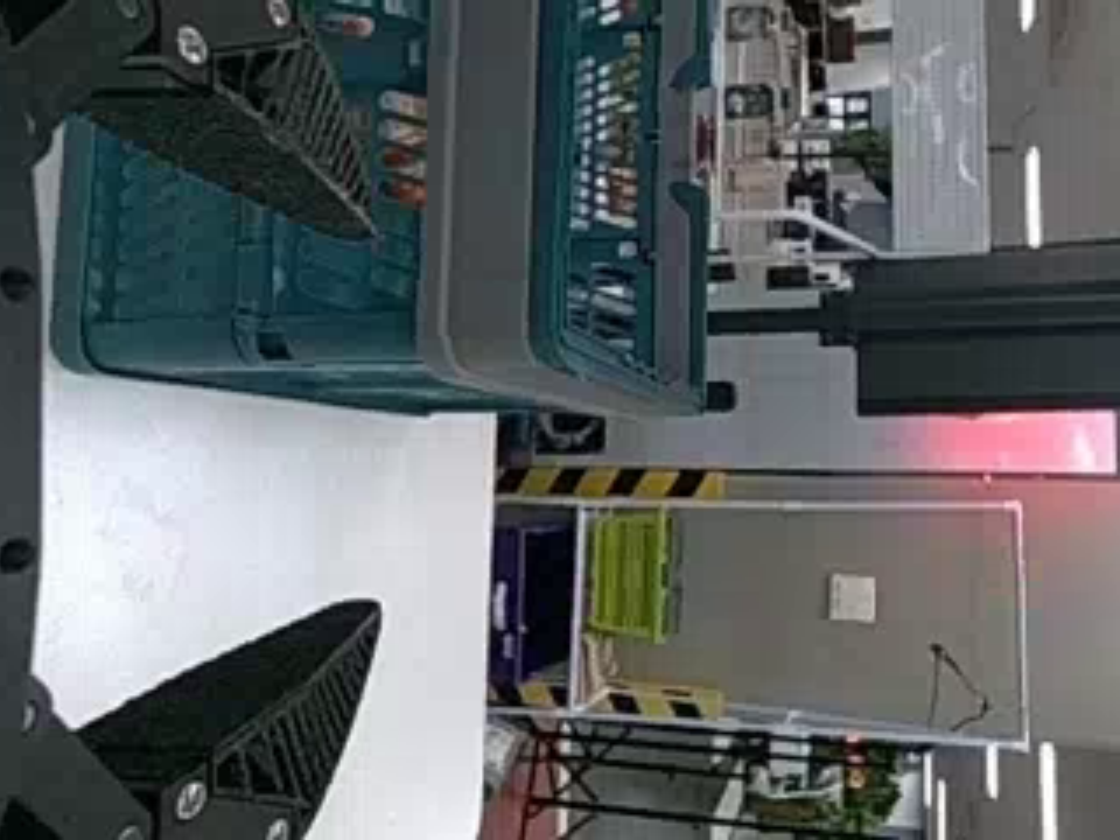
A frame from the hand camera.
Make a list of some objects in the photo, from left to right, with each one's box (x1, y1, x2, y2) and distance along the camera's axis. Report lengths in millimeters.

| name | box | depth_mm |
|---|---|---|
| teal plastic crate | [52, 0, 662, 413] | 346 |
| green plastic crate | [588, 511, 679, 644] | 1966 |

